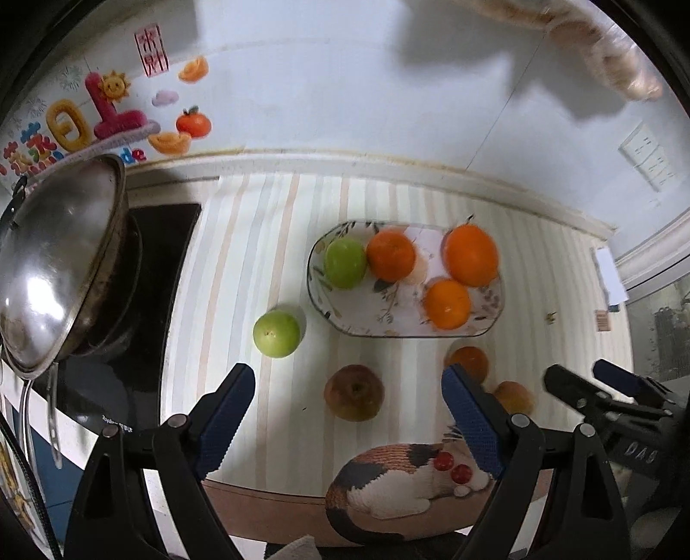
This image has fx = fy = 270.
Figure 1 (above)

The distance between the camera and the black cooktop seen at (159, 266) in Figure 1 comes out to 328 mm.
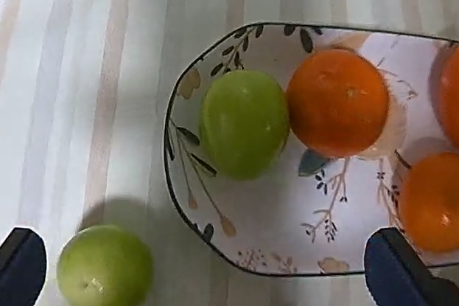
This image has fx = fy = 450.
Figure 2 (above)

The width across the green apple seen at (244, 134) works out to 50 mm.
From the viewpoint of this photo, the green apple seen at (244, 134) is 241 mm away.
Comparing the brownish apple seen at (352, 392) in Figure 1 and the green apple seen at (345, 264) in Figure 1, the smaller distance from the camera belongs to the brownish apple.
